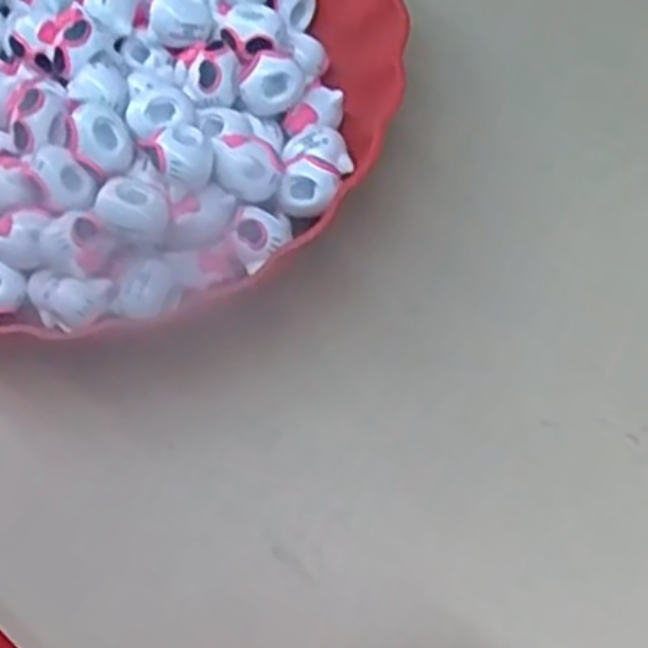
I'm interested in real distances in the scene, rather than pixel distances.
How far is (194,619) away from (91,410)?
0.094 metres

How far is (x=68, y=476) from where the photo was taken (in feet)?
1.198

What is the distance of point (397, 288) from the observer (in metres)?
0.379

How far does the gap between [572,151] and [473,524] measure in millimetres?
167

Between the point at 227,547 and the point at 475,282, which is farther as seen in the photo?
the point at 475,282

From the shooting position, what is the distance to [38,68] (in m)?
0.412

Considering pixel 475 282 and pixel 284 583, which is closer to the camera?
pixel 284 583

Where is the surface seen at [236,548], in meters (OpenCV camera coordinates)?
(-0.032, 0.083, 0.342)

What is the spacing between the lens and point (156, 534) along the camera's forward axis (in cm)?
35.1

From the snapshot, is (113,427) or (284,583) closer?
(284,583)

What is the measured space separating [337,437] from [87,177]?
0.449 feet

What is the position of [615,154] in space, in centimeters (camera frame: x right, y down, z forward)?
(12.2, -6.9, 41.1)

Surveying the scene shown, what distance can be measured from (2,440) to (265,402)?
0.106 metres

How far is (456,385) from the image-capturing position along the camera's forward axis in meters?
0.365

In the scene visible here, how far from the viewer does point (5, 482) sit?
0.366m

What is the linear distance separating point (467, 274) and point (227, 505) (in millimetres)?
132

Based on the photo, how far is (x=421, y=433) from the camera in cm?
35.6

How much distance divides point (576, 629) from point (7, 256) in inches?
9.93

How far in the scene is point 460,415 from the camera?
1.178ft

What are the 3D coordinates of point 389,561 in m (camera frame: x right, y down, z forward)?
(0.024, 0.087, 0.337)

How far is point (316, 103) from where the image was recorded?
1.328 ft
